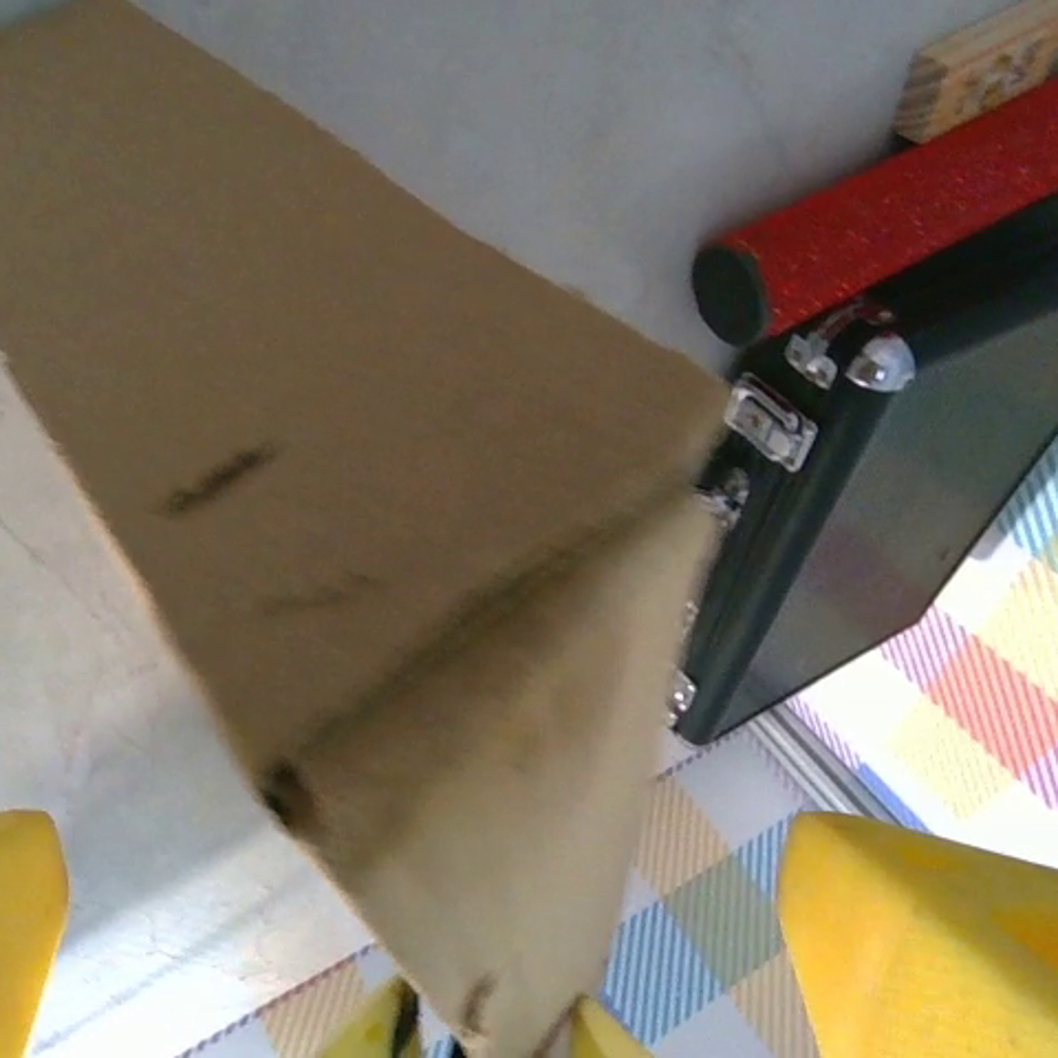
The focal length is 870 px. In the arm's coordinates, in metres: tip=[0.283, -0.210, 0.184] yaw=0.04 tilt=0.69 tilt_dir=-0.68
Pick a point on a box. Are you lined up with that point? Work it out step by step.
Box: at (276, 441)
Spot straight below the gripper: (4, 189)
Offset right in the picture: about 0.005 m
Offset up in the picture: about 0.031 m, after correcting for the viewing angle (in raw pixels, the point is below the landing spot)
Picture right, in the arm's axes = (cos(yaw), sin(yaw)) = (cos(0.04), sin(0.04)) = (0.999, 0.040)
Picture up, in the arm's axes = (-sin(yaw), cos(yaw)) = (-0.040, 0.999)
Move = offset right * picture right + offset up * picture up = 0.005 * (0.999, 0.040) + 0.031 * (-0.040, 0.999) = (0.004, 0.031) m
Goal = tip + move = (0.283, -0.210) + (0.004, 0.031) = (0.287, -0.179) m
Distance to move = sqrt(0.004^2 + 0.031^2) = 0.031 m
Lined up (within 0.02 m)? 0.031 >= 0.02, so no
